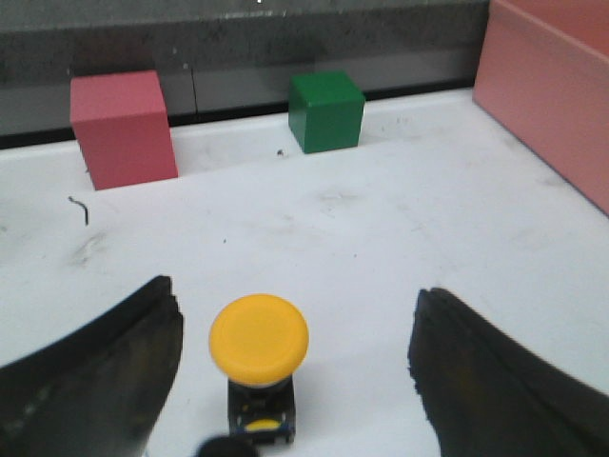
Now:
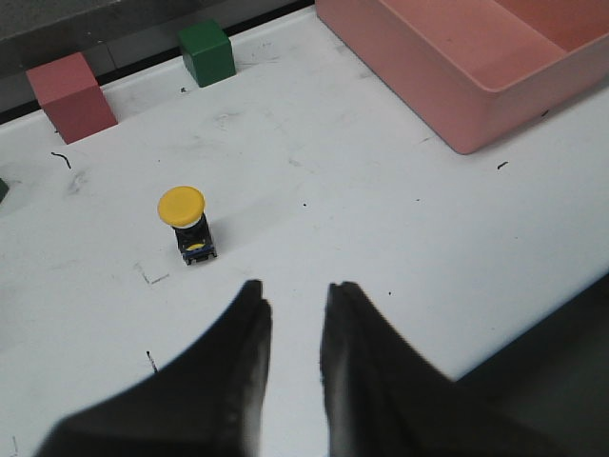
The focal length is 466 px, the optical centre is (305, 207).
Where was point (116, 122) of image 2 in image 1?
[176, 175]
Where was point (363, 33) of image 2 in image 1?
[566, 120]
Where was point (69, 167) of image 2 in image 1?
[87, 223]
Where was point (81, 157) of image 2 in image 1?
[108, 212]
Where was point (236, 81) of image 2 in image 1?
[357, 155]
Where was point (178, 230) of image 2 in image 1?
[238, 387]
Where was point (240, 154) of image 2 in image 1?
[354, 258]
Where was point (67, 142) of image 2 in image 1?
[96, 187]
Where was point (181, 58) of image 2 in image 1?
[286, 115]
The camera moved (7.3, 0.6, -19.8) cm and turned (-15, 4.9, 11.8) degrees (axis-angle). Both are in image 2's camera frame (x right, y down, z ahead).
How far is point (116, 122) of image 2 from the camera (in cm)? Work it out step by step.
Same point in image 1: (176, 175)
Lens distortion: small
Without the rotation = (176, 175) rotated by (15, -4.9, -11.8) degrees = (107, 80)
Shift in y = 80 − 122 = -42 px
Pixels from centre = 80 − 207 = -127 px
Depth = (focal length × move down − pixels from centre × move ahead) / shift = (466 × 0.6 − (-127) × (-19.8)) / (-42) = (279.6 − 2514.6) / (-42) = -2235 / (-42) = 53.2 cm
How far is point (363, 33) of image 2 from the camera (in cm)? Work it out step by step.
Same point in image 1: (566, 120)
Lens distortion: small
Without the rotation = (566, 120) rotated by (15, -4.9, -11.8) degrees = (502, -61)
Shift in x = 502 − 363 = 139 px
Pixels from centre = 502 − 305 = 197 px
Depth = (focal length × move right − pixels from centre × move ahead) / shift = (466 × 7.3 − 197 × (-19.8)) / 139 = (3401.8 − (-3900.6)) / 139 = 7302.4 / 139 = 52.5 cm
